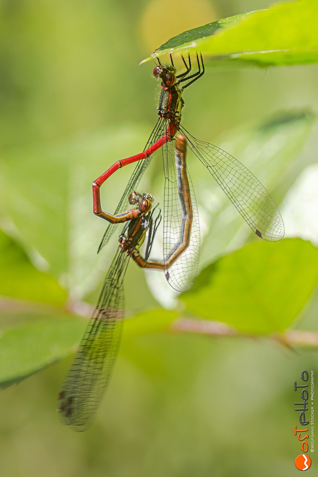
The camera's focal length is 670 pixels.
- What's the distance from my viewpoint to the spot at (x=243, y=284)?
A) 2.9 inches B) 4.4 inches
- A) 2.9 inches
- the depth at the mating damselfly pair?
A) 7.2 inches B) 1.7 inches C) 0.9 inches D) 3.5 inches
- D) 3.5 inches
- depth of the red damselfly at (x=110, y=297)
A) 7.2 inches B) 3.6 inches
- B) 3.6 inches
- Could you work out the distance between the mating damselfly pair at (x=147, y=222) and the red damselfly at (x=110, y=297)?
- 0.5 inches
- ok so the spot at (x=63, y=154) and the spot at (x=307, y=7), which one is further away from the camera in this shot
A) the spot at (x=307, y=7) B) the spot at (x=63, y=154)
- B) the spot at (x=63, y=154)
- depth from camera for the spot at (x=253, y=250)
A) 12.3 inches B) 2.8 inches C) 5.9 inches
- B) 2.8 inches
